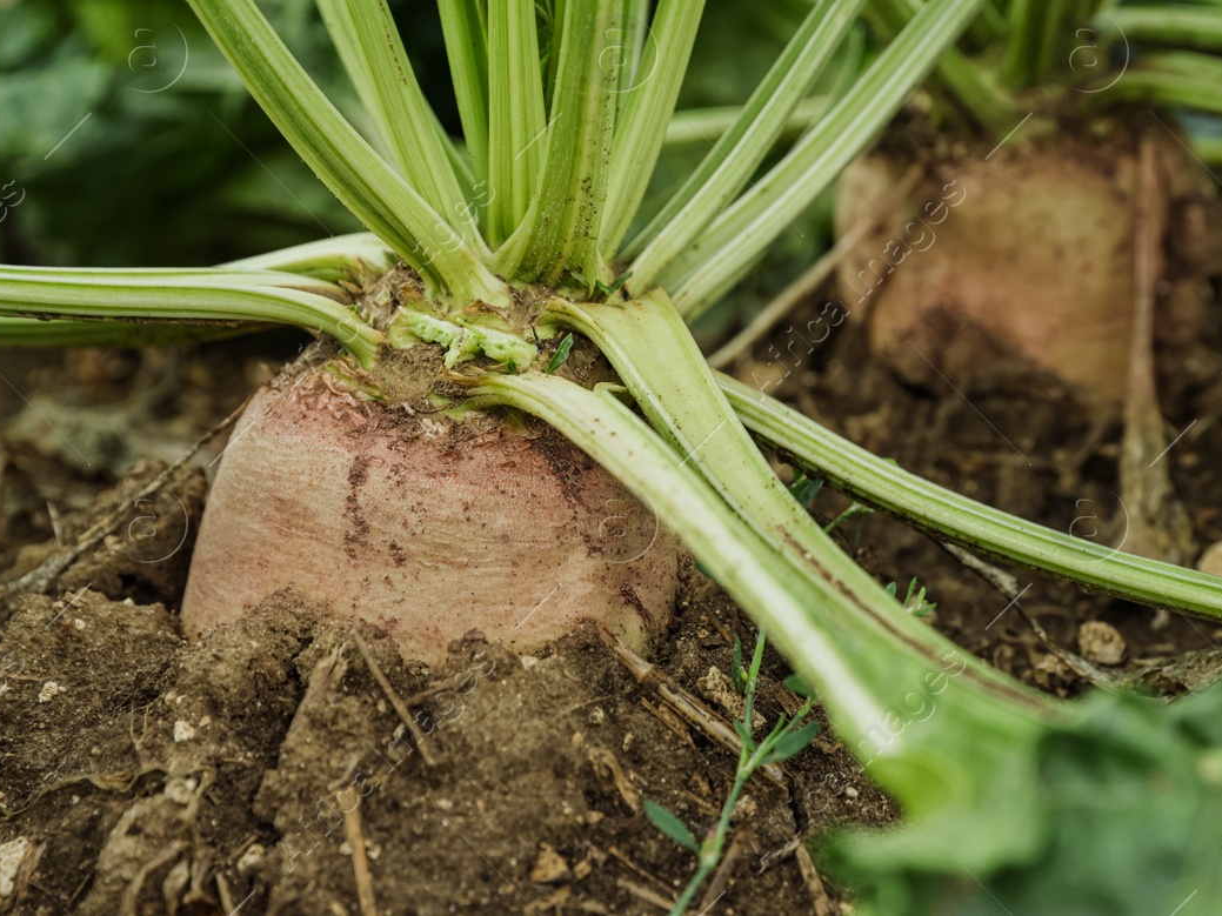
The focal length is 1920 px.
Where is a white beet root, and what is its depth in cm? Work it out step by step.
Location: (423, 526)
Edges: (209, 495), (675, 563)
Size in pixels = sqrt((675 - 209)**2 + (563 - 495)**2) = 471 px
Physical size ~ 11.0 cm
Depth = focal length * physical size / size in pixels = 1920 * 11.0 / 471 = 44.8 cm
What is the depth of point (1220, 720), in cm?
32.4
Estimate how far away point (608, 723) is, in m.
0.43
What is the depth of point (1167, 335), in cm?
66.0
